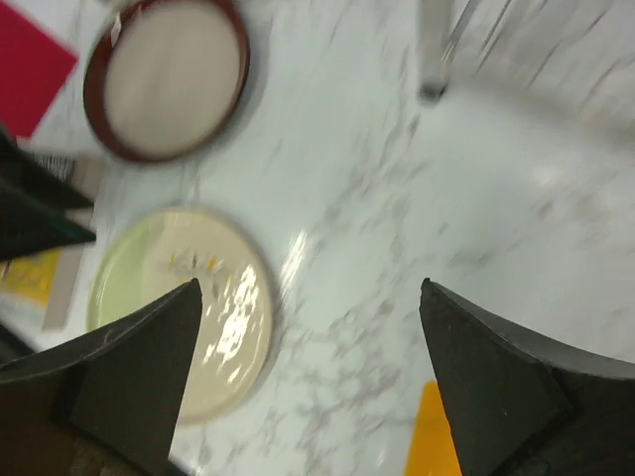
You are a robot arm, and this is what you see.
TCP advance needed to reach the cream plate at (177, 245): 0.183 m
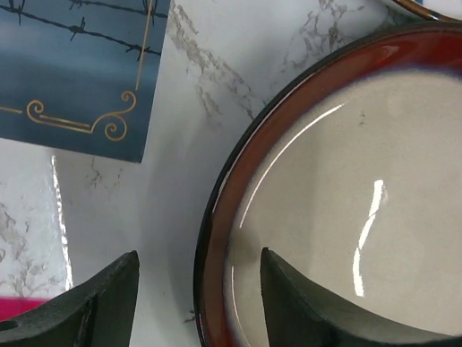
TCP advance needed to reach the cream plate at (367, 195): 0.030 m
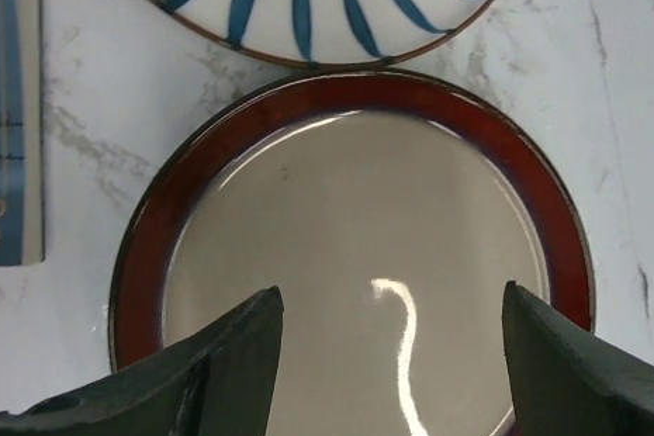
TCP advance needed to reach the maroon-rimmed plate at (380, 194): 0.083 m
